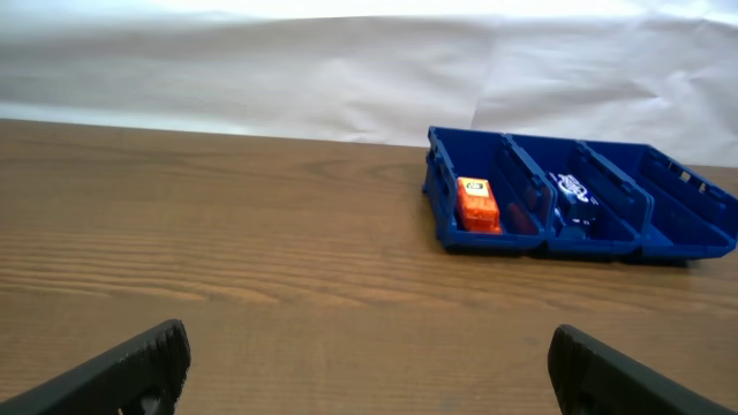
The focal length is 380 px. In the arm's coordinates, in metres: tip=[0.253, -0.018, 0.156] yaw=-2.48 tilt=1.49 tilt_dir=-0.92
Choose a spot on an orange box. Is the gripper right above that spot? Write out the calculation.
Orange box: at (477, 208)
Where the gripper would land: below the picture
Gap right in the picture ≈ 0.117 m
Gap up in the picture ≈ 0.279 m
Picture right, in the arm's axes = (cos(yaw), sin(yaw)) = (cos(-2.48), sin(-2.48)) = (-0.789, -0.614)
Picture up, in the arm's axes = (-sin(yaw), cos(yaw)) = (0.614, -0.789)
Move = gap right * picture right + gap up * picture up = 0.117 * (-0.789, -0.614) + 0.279 * (0.614, -0.789) = (0.079, -0.292) m
Goal = tip + move = (0.253, -0.018) + (0.079, -0.292) = (0.332, -0.310) m
Distance to move = sqrt(0.079^2 + (-0.292)^2) = 0.302 m
Lined up (within 0.02 m)? 0.302 >= 0.02, so no
